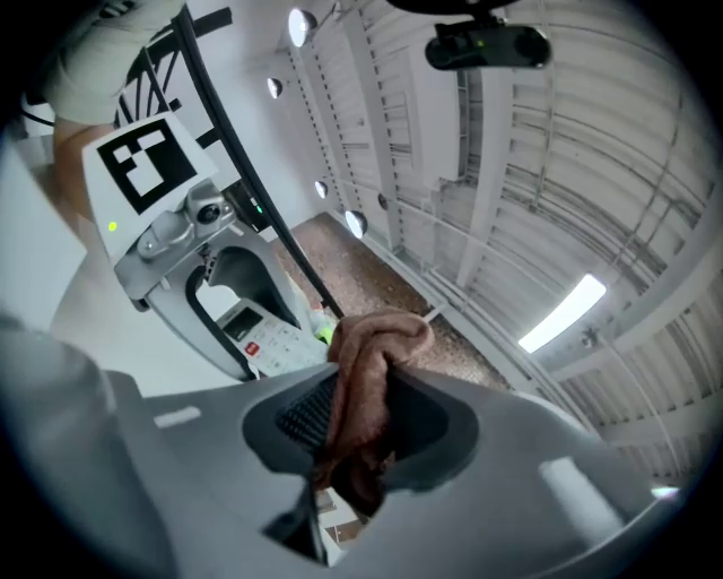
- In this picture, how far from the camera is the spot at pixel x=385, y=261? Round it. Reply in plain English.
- The camera depth at the spot at pixel x=385, y=261 is 3.9 m.
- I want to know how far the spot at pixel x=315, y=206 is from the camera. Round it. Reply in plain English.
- As far as I can tell, the spot at pixel x=315, y=206 is 5.8 m from the camera.
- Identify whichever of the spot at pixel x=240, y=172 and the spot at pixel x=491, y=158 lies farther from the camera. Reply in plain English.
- As for the spot at pixel x=240, y=172 and the spot at pixel x=491, y=158, the farther away is the spot at pixel x=491, y=158.
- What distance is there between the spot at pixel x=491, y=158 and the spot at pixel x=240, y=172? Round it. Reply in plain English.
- The spot at pixel x=491, y=158 and the spot at pixel x=240, y=172 sit about 1.9 m from each other.
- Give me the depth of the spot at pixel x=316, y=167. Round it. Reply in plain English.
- The distance between the lens and the spot at pixel x=316, y=167 is 5.0 m.
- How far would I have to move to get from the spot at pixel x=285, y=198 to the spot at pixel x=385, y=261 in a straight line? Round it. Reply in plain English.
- The spot at pixel x=285, y=198 and the spot at pixel x=385, y=261 sit about 4.1 m from each other.
